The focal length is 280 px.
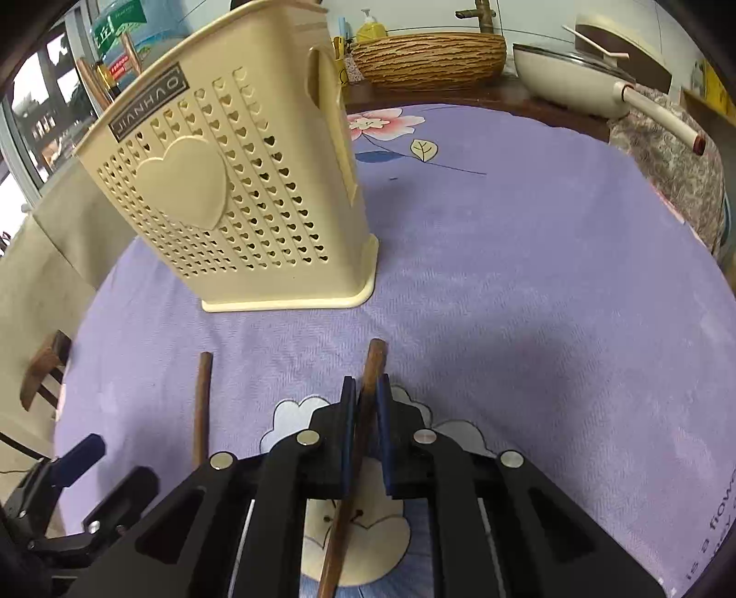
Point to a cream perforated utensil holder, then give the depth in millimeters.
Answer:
(229, 193), 102 millimeters

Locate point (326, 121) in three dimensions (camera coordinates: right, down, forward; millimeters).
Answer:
(-16, -72, 89)

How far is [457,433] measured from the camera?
109 millimetres

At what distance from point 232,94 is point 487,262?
6.08 inches

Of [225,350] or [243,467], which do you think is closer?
[243,467]

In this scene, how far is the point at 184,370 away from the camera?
0.525 feet

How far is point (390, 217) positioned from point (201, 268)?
0.136 meters

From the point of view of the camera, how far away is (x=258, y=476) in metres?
0.065

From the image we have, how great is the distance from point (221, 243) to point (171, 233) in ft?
0.118

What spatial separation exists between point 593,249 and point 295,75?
0.189m

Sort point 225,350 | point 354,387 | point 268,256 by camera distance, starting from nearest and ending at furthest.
point 354,387
point 268,256
point 225,350

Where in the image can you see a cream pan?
(574, 74)

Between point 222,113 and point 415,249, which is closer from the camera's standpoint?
point 222,113

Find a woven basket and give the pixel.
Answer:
(427, 55)

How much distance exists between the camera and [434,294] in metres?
0.153

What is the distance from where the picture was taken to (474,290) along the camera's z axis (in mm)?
148

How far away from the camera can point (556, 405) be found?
0.330 feet

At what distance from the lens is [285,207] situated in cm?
10.9

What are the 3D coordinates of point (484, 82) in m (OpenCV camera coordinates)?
(0.261, -0.509, 0.432)

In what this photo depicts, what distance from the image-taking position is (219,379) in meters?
0.151
